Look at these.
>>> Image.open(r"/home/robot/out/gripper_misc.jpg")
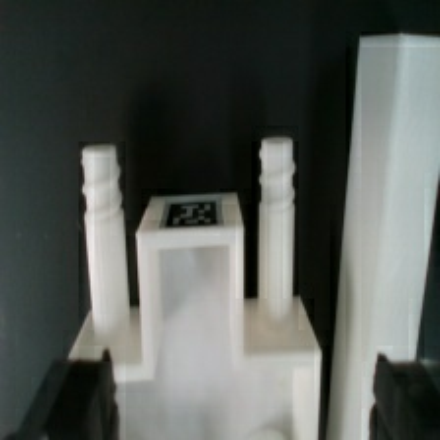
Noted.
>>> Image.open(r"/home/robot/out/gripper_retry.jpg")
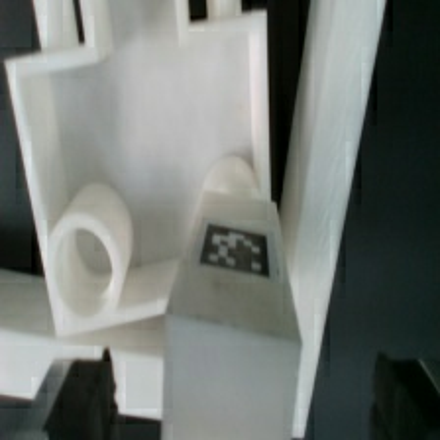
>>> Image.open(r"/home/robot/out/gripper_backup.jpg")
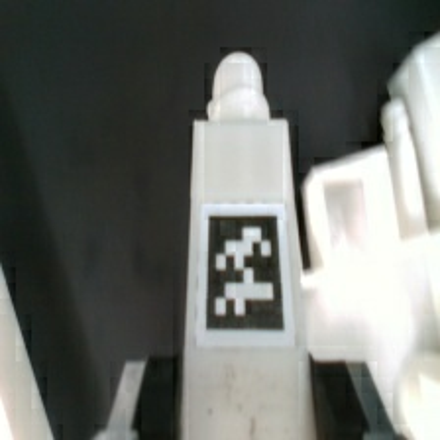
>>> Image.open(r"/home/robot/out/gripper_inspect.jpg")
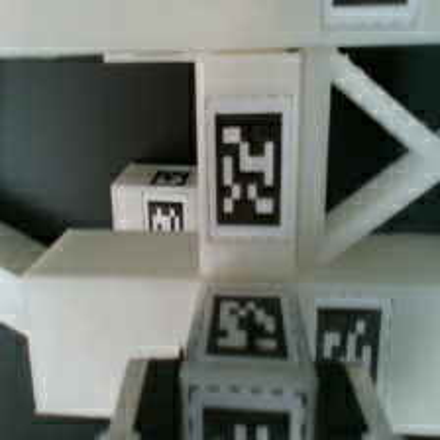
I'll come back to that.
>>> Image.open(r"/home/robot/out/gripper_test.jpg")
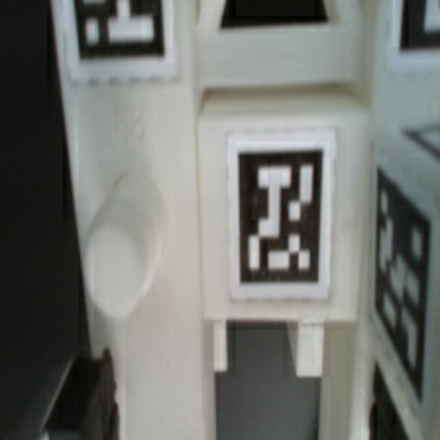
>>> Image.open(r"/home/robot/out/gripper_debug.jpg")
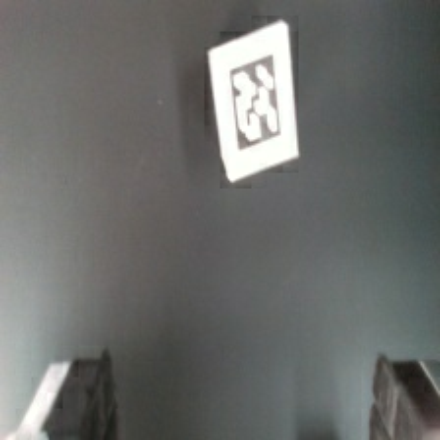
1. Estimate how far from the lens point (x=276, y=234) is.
17.3 cm.
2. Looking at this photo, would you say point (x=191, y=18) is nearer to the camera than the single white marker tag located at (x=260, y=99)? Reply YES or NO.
NO.
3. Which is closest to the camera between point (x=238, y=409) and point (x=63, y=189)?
Point (x=63, y=189).
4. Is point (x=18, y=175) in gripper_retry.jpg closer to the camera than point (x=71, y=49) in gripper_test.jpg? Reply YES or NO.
NO.
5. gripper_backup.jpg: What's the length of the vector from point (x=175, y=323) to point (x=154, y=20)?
11.4 cm.
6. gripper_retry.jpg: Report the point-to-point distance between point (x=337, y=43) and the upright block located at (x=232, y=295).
8.6 cm.
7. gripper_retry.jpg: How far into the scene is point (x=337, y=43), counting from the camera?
12.9 cm.
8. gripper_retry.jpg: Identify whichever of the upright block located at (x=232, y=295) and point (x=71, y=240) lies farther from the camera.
Point (x=71, y=240).
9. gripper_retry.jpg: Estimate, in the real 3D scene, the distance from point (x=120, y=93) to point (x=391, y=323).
17.5 cm.
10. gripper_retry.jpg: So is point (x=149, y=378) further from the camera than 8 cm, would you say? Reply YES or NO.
YES.
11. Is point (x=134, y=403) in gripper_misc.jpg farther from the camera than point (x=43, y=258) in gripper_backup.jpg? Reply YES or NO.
NO.
